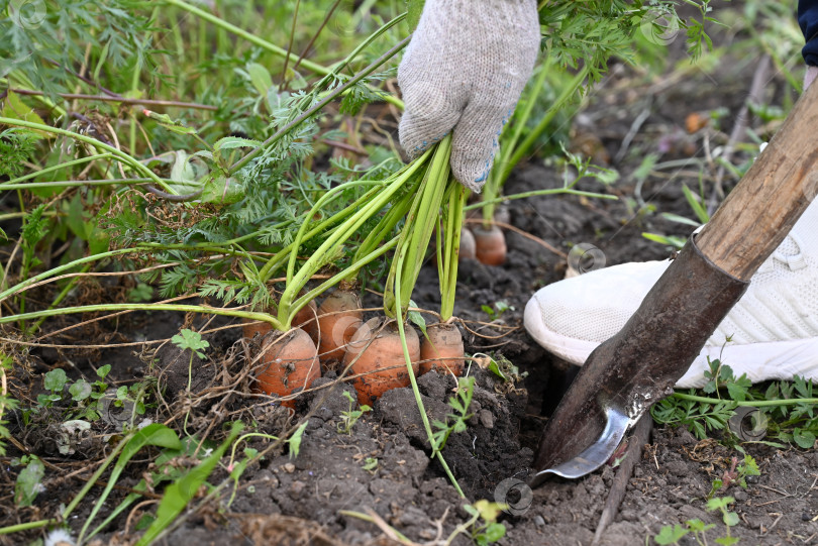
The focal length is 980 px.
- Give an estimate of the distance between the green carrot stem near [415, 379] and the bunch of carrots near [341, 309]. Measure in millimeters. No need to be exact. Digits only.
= 82
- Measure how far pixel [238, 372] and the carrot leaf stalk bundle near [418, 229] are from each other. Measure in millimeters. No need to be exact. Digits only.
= 156
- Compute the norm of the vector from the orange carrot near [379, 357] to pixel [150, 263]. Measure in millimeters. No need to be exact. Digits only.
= 176
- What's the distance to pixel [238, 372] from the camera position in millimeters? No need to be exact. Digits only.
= 666
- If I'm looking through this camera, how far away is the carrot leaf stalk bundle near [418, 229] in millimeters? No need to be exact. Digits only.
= 656
